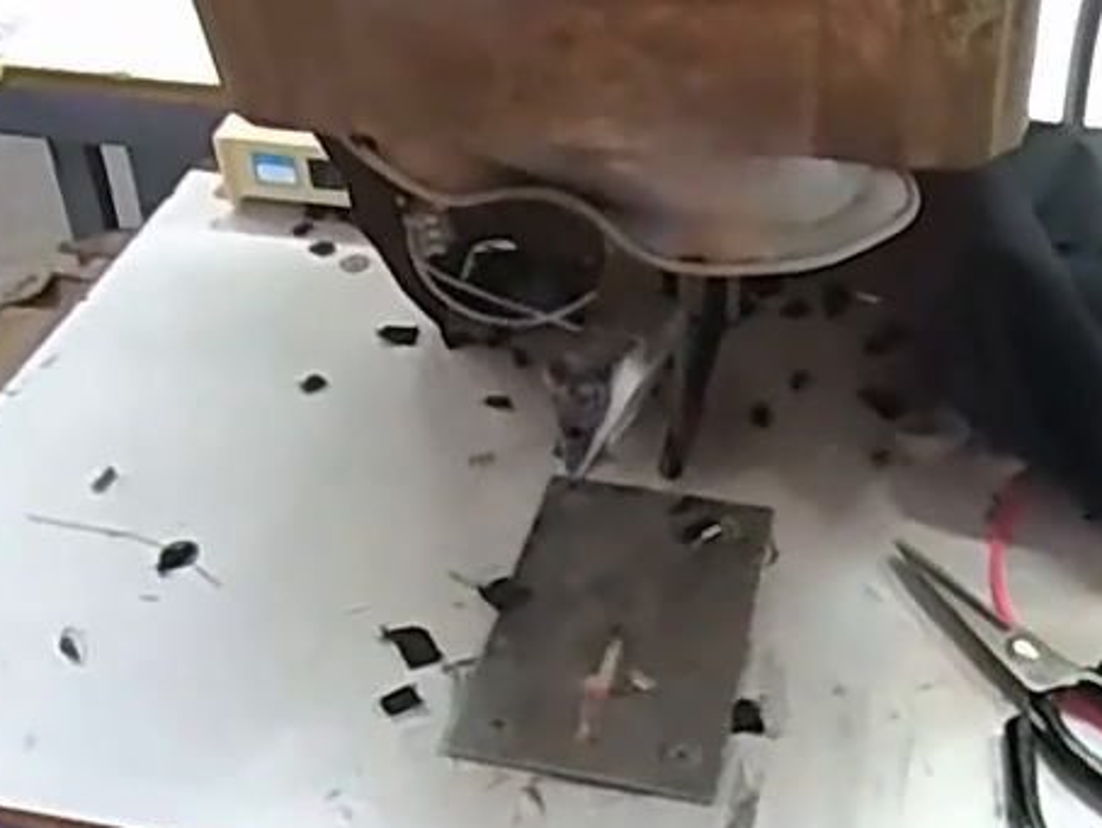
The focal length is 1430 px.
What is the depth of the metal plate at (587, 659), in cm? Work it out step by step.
Edge pixels: (640, 485), (579, 783)
Actual size ~ 11.5 cm
Size in the image = sqrt((640 - 579)**2 + (783 - 485)**2) = 304 px
Distance from the camera = focal length * actual size / size in the image = 1430 * 11.5 / 304 = 54.1 cm
